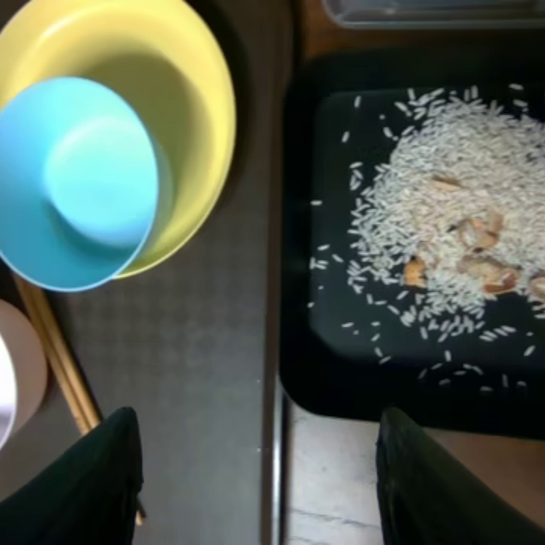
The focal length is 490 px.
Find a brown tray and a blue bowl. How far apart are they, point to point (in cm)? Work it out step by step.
Brown tray: at (164, 330), depth: about 32.0 cm
Blue bowl: at (70, 167), depth: about 31.6 cm
Offset in the image plane: about 12.2 cm
Depth offset = 32.0 - 31.6 = 0.4 cm
Straight-line distance = sqrt(offset in the image plane^2 + depth offset^2) = sqrt(12.2^2 + 0.4^2) = 12.2 cm
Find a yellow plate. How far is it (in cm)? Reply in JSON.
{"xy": [133, 44], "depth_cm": 30.3}
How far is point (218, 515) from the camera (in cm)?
32.0
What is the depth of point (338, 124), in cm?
28.0
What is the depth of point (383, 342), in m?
0.283
